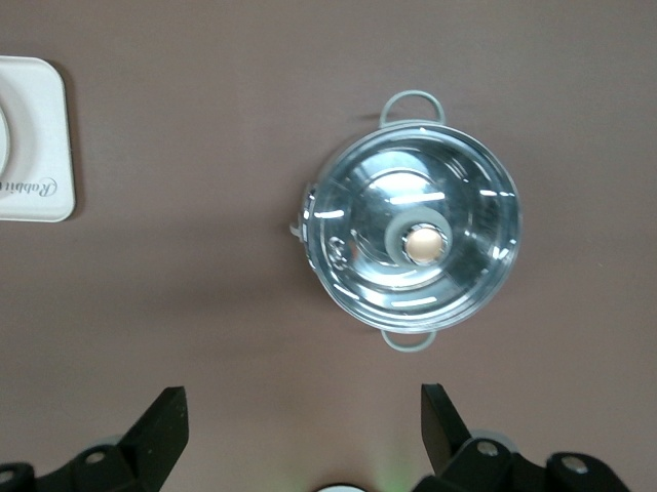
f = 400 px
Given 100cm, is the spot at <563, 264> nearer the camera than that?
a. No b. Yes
b. Yes
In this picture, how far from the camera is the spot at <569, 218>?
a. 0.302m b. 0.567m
b. 0.567m
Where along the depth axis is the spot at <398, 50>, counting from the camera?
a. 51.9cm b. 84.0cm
a. 51.9cm
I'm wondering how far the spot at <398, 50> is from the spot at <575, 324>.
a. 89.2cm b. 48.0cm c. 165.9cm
b. 48.0cm
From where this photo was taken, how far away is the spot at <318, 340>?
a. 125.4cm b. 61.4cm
b. 61.4cm
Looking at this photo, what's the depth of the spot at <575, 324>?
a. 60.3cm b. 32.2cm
a. 60.3cm
